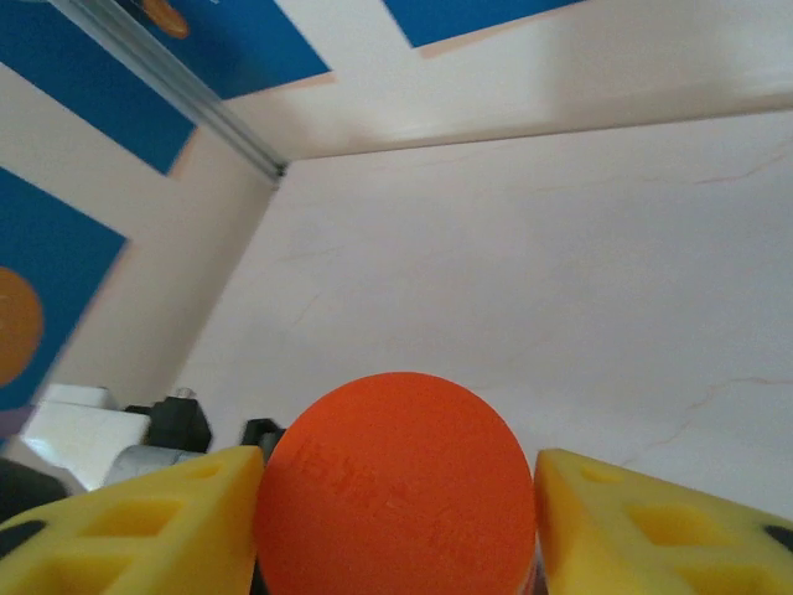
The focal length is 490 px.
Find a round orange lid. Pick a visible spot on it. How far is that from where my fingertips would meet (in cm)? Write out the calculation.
Where the fingertips would meet: at (401, 471), depth ~ 9.4 cm
Round orange lid: at (398, 490), depth ~ 8.1 cm
Forward = object depth - fingertip depth = 8.1 - 9.4 = -1.3 cm
Right of the fingertips ~ -0.1 cm
Down from the fingertips ~ -0.1 cm
Total distance = sqrt(forward**2 + right**2 + down**2) = sqrt((-1.3)**2 + (-0.1)**2 + (-0.1)**2) = 1.3 cm
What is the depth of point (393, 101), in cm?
59.3
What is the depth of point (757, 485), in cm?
29.4
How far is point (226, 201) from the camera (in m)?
0.81
